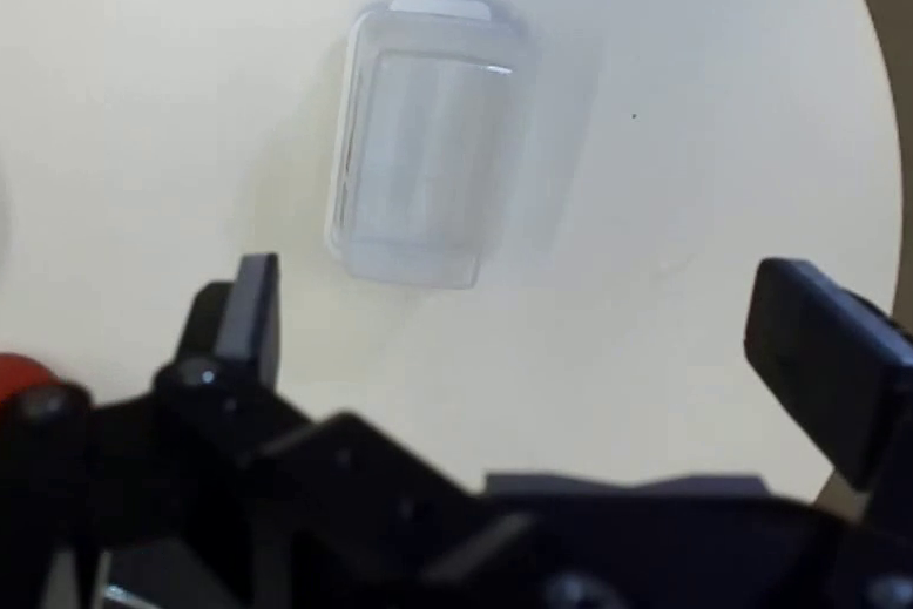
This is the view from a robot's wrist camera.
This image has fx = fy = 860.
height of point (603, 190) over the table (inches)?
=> 0.0
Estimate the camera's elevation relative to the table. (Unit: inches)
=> 20.0
